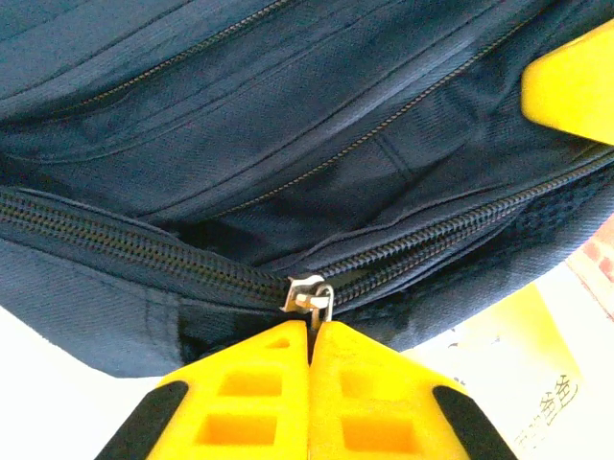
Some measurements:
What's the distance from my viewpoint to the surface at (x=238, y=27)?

Seen from the camera, the surface at (x=238, y=27) lies at a depth of 9.8 centimetres.

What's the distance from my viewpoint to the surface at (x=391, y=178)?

Seen from the camera, the surface at (x=391, y=178) lies at a depth of 11.3 centimetres.

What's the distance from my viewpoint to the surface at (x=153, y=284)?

Seen from the camera, the surface at (x=153, y=284) lies at a depth of 9.2 centimetres.

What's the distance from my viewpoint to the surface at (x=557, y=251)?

Seen from the camera, the surface at (x=557, y=251) lies at a depth of 10.6 centimetres.

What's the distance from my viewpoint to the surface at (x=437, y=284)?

Seen from the camera, the surface at (x=437, y=284) lies at a depth of 11.4 centimetres.

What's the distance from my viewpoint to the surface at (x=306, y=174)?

Seen from the camera, the surface at (x=306, y=174) lies at a depth of 11.2 centimetres.

